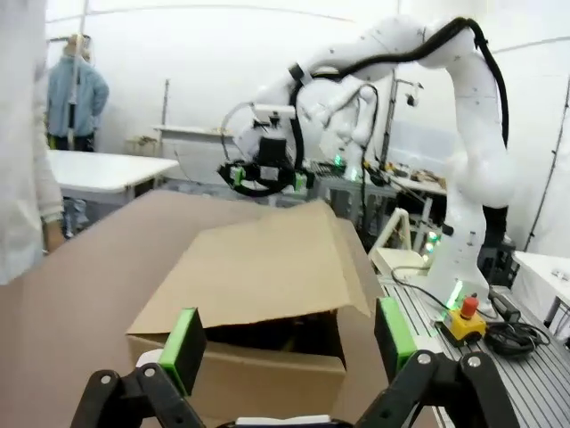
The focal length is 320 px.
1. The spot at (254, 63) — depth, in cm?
The spot at (254, 63) sits about 373.7 cm away.
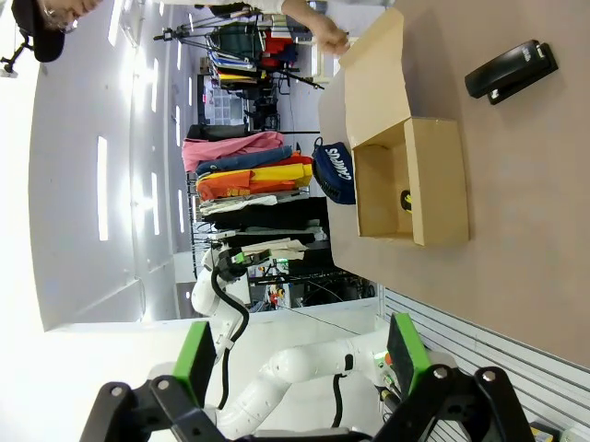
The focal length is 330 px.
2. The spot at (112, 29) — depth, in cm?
The spot at (112, 29) sits about 312.2 cm away.
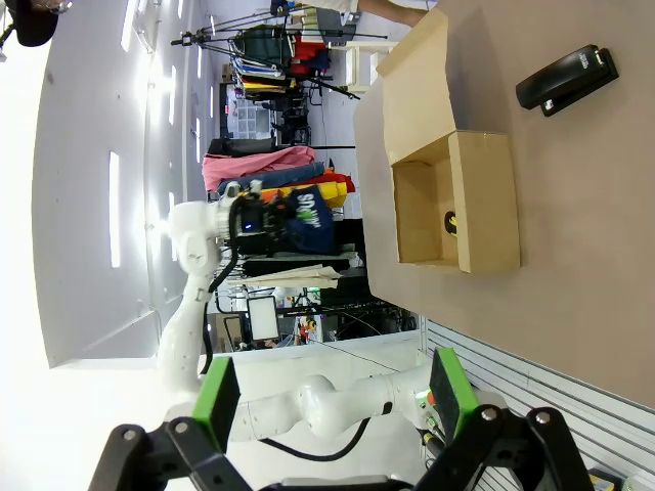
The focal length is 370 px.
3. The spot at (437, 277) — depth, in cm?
The spot at (437, 277) sits about 70.1 cm away.
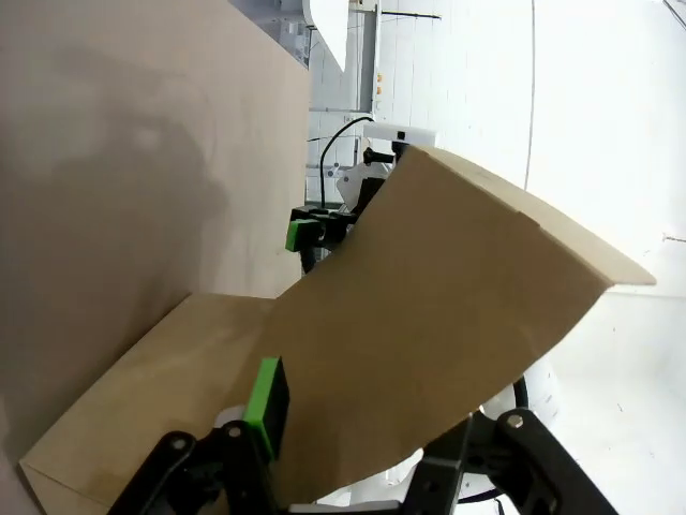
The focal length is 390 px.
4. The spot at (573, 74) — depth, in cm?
The spot at (573, 74) sits about 328.1 cm away.
